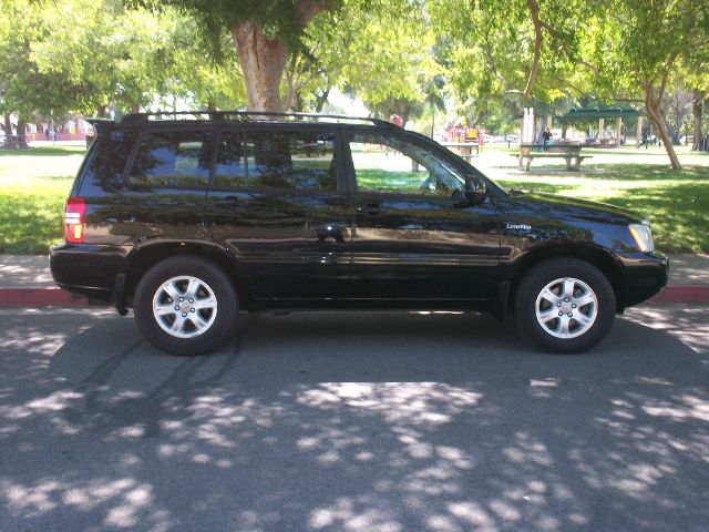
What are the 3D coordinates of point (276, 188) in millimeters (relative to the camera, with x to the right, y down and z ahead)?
(-614, -605, 6090)

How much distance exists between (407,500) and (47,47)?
27818 millimetres

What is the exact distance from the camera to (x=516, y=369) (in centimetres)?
589

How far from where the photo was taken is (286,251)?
238 inches

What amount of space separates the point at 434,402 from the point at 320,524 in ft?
5.89

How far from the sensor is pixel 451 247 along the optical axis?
609 cm

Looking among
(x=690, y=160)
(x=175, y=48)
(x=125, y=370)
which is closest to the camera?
(x=125, y=370)

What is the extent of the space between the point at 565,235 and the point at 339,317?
8.13ft

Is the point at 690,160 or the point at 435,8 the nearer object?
the point at 435,8

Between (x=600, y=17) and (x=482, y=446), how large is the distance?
577 inches

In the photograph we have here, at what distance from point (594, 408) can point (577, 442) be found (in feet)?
2.15

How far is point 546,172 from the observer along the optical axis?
1008 inches

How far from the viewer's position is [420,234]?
6.06 meters

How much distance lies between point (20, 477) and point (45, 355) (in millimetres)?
2431

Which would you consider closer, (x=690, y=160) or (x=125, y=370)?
(x=125, y=370)

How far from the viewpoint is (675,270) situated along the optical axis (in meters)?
9.36

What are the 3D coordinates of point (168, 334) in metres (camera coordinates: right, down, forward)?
(-1.46, 0.54, 6.09)

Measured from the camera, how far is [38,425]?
4.68 m

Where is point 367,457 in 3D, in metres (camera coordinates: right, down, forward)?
(0.07, 1.04, 4.21)

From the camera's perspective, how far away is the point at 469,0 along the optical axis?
16.5 meters

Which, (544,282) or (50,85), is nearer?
(544,282)

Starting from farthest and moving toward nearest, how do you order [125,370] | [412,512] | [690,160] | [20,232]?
1. [690,160]
2. [20,232]
3. [125,370]
4. [412,512]

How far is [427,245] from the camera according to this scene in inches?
239
